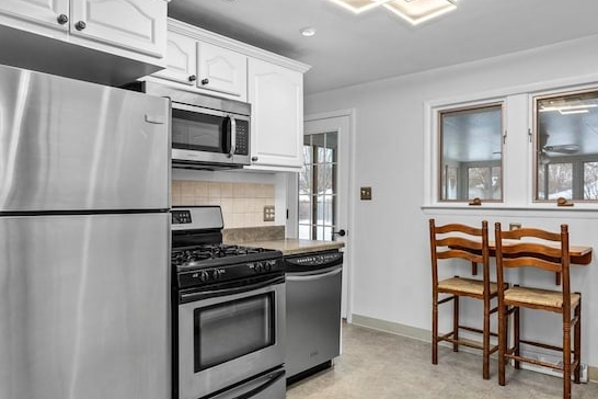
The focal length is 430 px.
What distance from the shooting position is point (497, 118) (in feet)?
11.7

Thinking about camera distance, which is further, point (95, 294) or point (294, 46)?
point (294, 46)

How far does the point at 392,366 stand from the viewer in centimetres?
321

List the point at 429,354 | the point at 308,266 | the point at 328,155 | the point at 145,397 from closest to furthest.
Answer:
the point at 145,397 → the point at 308,266 → the point at 429,354 → the point at 328,155

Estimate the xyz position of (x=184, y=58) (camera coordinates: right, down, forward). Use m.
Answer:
(-0.66, -0.81, 2.48)

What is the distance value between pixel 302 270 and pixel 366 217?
161cm

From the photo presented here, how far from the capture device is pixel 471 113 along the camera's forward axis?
3.70 m

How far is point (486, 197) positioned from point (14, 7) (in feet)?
11.0

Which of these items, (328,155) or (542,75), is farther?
(328,155)

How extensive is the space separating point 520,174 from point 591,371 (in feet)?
4.68

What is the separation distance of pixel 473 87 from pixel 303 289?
2186 millimetres

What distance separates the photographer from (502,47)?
10.7 feet

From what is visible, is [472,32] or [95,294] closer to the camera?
[95,294]

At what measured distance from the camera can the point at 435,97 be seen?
12.5 ft

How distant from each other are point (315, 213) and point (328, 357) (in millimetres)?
1788

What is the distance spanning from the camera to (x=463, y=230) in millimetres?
3185

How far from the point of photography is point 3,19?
160cm

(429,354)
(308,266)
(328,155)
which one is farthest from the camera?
(328,155)

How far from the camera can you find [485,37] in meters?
3.05

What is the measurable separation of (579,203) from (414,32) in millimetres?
1673

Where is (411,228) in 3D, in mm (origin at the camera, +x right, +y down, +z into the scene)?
(1003, 261, 3935)

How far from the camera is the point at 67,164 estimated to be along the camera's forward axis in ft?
5.24

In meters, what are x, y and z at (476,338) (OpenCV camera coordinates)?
(1.44, 1.12, 3.58)
